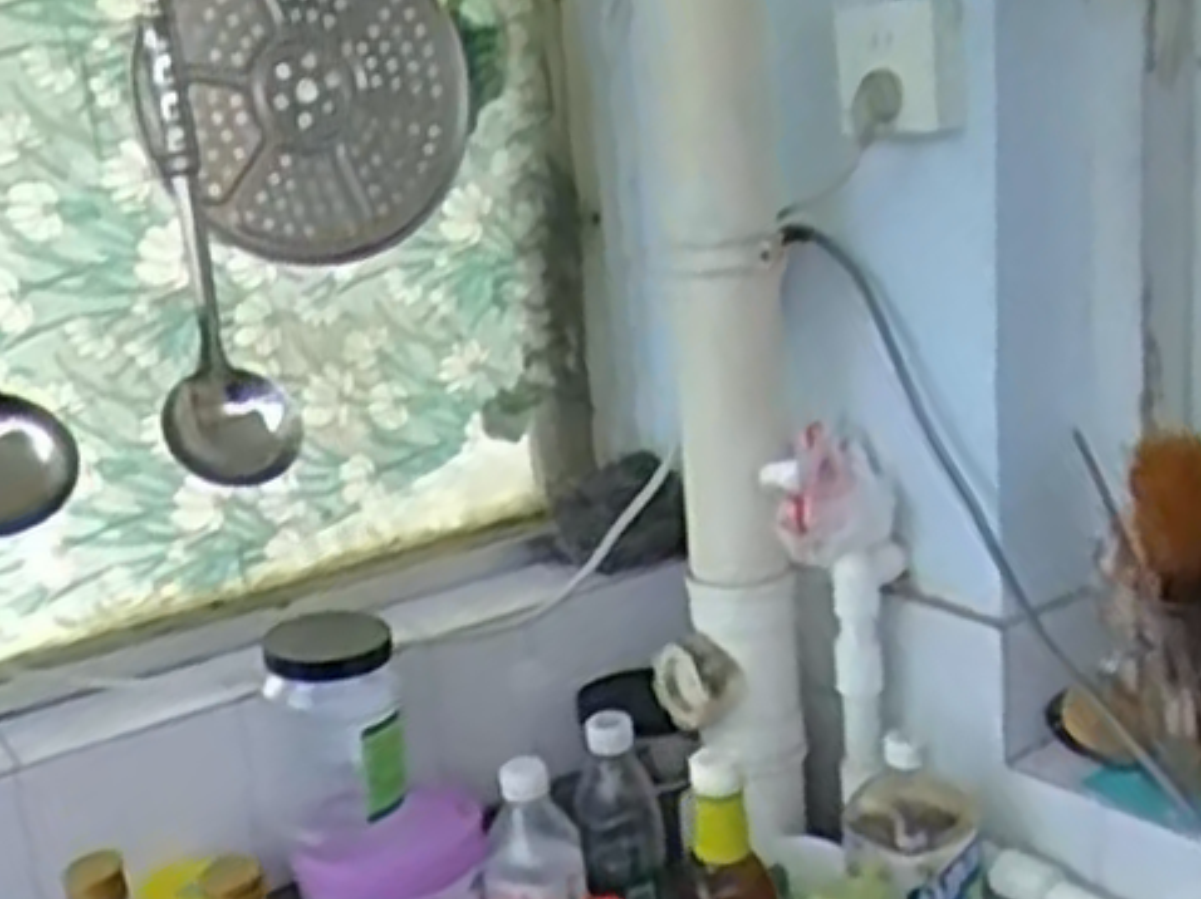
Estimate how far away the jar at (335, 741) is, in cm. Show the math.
Endpoints: (318, 610), (346, 826)
True size: about 15.0 cm
Size in the image = sqrt((346 - 318)^2 + (826 - 610)^2) = 218 px
Focal length: about 1550 px
Depth = focal length * true size / size in the image = 1550 * 15.0 / 218 = 106.7 cm
